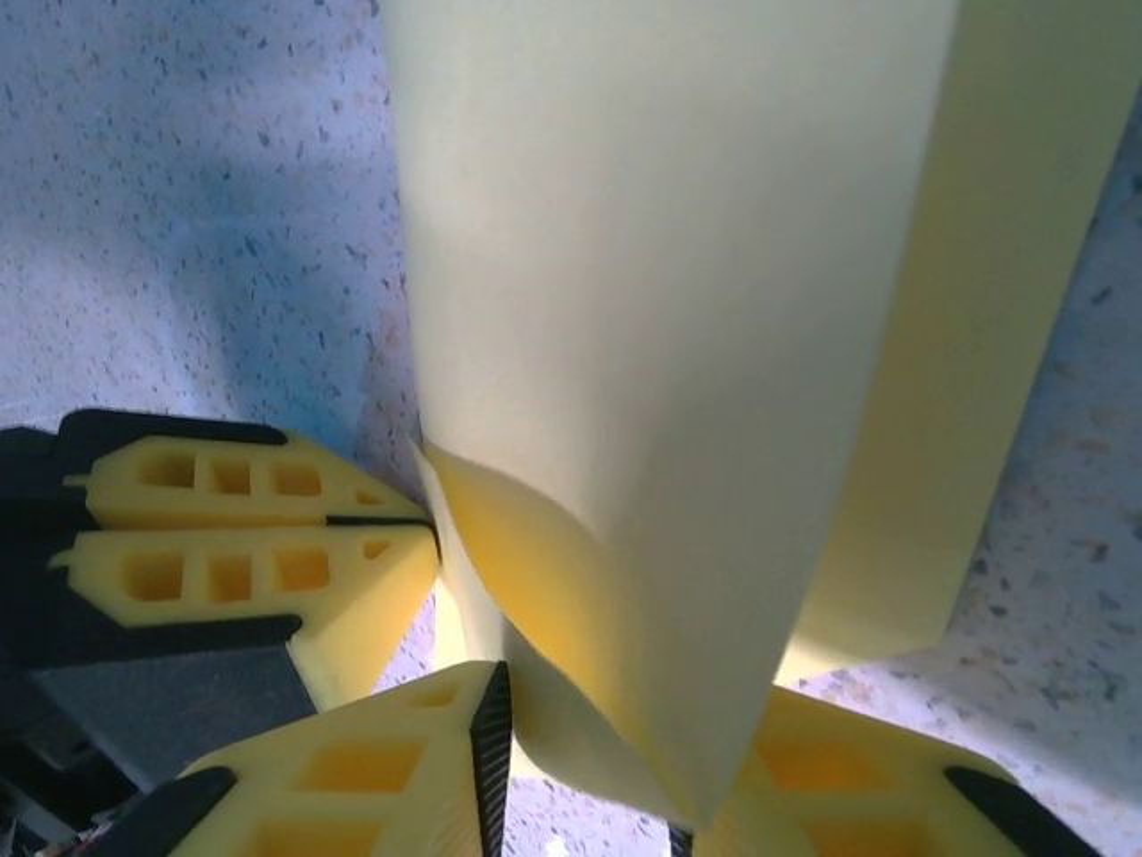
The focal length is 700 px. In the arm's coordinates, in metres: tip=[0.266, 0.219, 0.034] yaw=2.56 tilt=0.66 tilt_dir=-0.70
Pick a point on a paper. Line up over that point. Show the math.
Paper: at (655, 191)
Spot straight below the gripper: (584, 695)
Error right in the picture ≈ 0.002 m
Error up in the picture ≈ 0.062 m
Picture right, in the arm's axes = (cos(yaw), sin(yaw)) = (cos(2.56), sin(2.56)) = (-0.836, 0.549)
Picture up, in the arm's axes = (-sin(yaw), cos(yaw)) = (-0.549, -0.836)
Move = error right × picture right + error up × picture up = 0.002 × (-0.836, 0.549) + 0.062 × (-0.549, -0.836) = (-0.036, -0.051) m
New position = tip + move = (0.266, 0.219) + (-0.036, -0.051) = (0.230, 0.168) m
Length of the move = √((-0.036)² + (-0.051)²) = 0.062 m
Lined up to begin with (within 0.02 m)? 0.062 ≥ 0.02, so no
